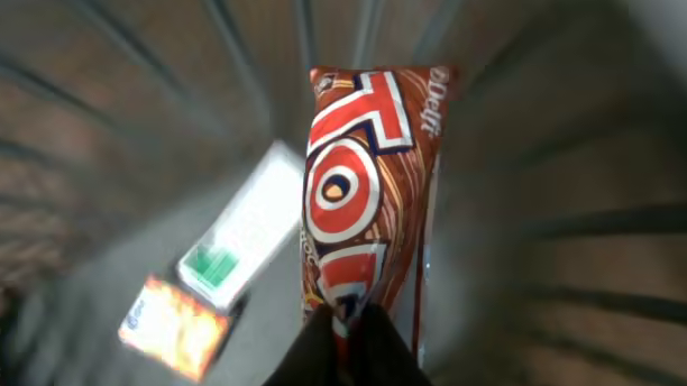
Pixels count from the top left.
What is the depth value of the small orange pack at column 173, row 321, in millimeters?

About 283 millimeters from the camera.

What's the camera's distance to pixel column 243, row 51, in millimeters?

About 191 millimeters.

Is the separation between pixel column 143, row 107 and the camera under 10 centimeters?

no

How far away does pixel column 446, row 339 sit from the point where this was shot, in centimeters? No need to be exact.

Somewhere near 29 centimeters.

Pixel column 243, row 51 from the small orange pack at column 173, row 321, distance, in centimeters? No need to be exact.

Estimated: 21 centimeters.

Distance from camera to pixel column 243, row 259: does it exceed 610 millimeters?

no

